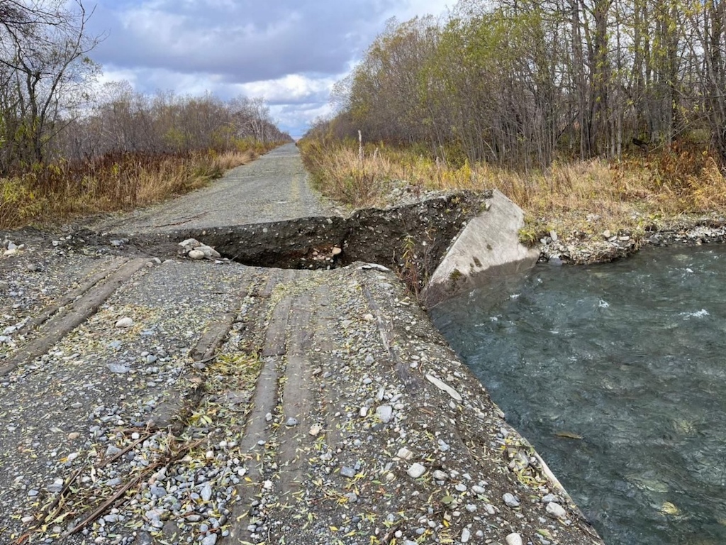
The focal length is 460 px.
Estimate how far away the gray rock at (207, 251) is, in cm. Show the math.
Endpoints: (191, 254), (220, 255)
True size ≈ 42.2 cm
Apparent size = √((220 − 191)² + (255 − 254)²) = 29 px
Depth = focal length × true size / apparent size = 460 × 42.2 / 29 = 669.4 cm
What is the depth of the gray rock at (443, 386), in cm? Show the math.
Endpoints: (425, 374), (462, 399)
True size ≈ 30.0 cm
Apparent size = √((462 − 425)² + (399 − 374)²) = 45 px
Depth = focal length × true size / apparent size = 460 × 30.0 / 45 = 306.7 cm
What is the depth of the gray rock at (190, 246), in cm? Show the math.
Endpoints: (178, 245), (201, 243)
True size ≈ 34.1 cm
Apparent size = √((201 − 178)² + (245 − 243)²) = 23 px
Depth = focal length × true size / apparent size = 460 × 34.1 / 23 = 682.0 cm
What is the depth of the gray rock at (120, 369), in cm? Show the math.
Endpoints: (107, 367), (130, 369)
True size ≈ 16.1 cm
Apparent size = √((130 − 107)² + (369 − 367)²) = 23 px
Depth = focal length × true size / apparent size = 460 × 16.1 / 23 = 322.0 cm
